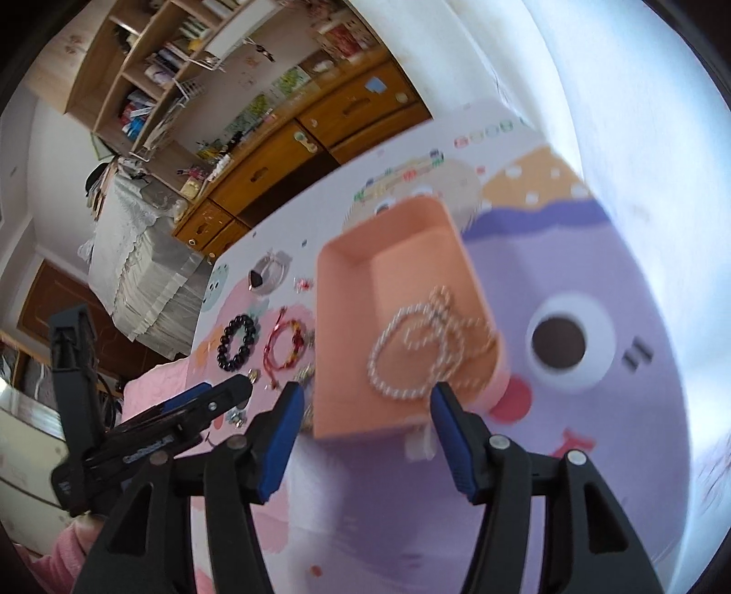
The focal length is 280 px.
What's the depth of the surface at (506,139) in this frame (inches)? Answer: Approximately 9.7 in
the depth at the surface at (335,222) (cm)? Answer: Approximately 35.7 cm
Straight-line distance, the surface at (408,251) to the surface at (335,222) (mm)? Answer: Approximately 141 mm
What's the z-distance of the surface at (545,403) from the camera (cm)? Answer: Approximately 14.6 cm
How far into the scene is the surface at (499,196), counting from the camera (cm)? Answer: Approximately 22.5 cm
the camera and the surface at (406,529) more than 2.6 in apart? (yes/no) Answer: Yes
